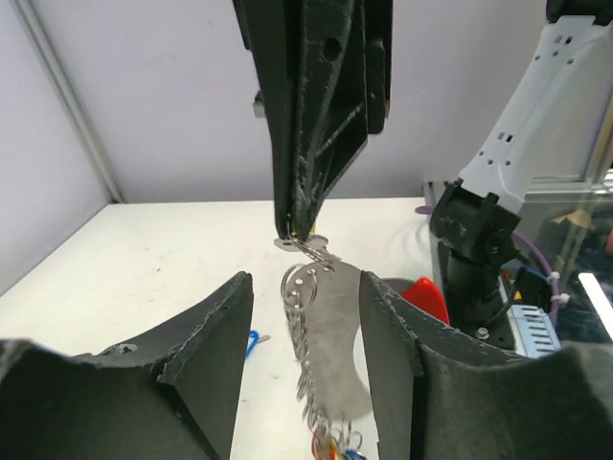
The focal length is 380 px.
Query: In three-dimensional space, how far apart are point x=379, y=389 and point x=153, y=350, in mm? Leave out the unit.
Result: 65
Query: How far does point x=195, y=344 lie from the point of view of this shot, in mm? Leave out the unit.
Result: 78
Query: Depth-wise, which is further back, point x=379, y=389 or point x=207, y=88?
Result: point x=207, y=88
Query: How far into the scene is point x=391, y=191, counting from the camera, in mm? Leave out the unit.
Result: 781
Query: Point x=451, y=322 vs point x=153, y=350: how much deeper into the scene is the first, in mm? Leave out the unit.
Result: 383
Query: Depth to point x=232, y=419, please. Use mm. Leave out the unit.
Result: 112
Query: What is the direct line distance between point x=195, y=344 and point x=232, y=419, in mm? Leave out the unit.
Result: 47
